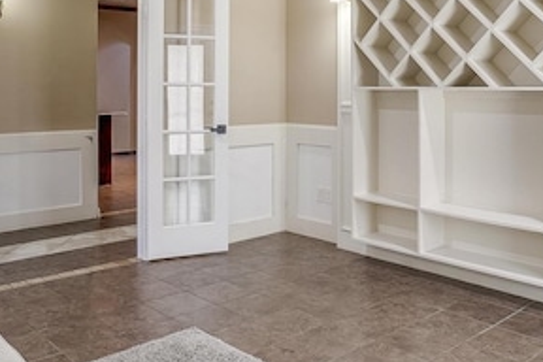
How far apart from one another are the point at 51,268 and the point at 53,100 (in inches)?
75.4

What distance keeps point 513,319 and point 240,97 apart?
2638 millimetres

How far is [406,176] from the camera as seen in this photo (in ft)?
14.4

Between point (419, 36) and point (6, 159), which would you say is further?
point (6, 159)

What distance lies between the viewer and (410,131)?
4351mm

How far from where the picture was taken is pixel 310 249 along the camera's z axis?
482 centimetres

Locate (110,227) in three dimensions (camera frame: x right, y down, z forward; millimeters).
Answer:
(-1486, 402, 5609)

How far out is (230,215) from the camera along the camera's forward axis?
4997mm

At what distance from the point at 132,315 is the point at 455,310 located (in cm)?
183

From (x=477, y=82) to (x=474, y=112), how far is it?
205 millimetres

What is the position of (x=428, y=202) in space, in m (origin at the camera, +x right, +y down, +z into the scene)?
(1.05, 0.13, 4.04)

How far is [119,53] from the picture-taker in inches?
430

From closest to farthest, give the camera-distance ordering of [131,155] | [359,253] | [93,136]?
1. [359,253]
2. [93,136]
3. [131,155]

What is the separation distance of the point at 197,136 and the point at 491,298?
2342mm

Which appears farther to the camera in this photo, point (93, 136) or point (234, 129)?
point (93, 136)

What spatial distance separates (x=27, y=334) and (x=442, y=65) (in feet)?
9.92

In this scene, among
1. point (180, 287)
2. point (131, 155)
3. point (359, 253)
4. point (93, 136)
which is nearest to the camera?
point (180, 287)

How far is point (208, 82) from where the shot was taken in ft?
15.1

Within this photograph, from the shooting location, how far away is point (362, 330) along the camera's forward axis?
3.27m

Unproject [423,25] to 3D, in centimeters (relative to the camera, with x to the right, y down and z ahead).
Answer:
(107, -110, 409)

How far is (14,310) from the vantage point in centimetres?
356

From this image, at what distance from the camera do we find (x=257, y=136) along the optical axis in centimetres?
509

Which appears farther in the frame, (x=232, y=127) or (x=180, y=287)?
(x=232, y=127)
